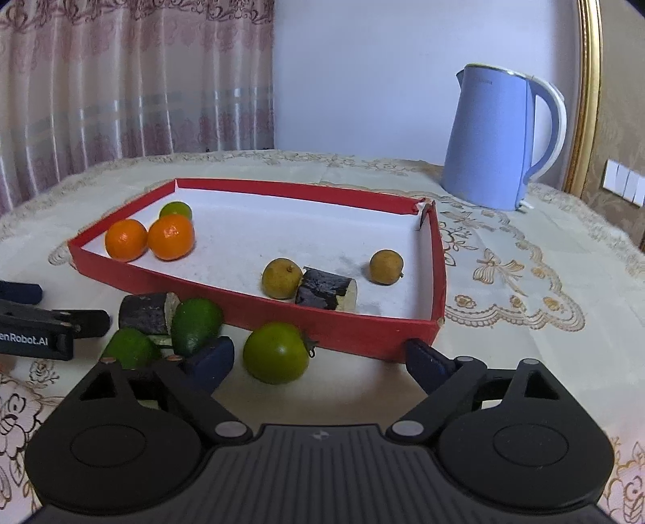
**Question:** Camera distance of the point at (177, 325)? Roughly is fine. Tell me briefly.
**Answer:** Its depth is about 6 in.

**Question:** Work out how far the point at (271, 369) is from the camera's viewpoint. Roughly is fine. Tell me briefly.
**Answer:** About 6 in from the camera.

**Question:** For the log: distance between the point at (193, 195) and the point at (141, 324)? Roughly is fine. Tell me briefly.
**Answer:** Around 10 in.

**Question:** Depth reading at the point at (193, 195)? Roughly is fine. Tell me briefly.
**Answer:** The camera is 14 in from the point at (193, 195).

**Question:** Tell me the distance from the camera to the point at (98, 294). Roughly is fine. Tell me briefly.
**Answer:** Its depth is about 8 in.

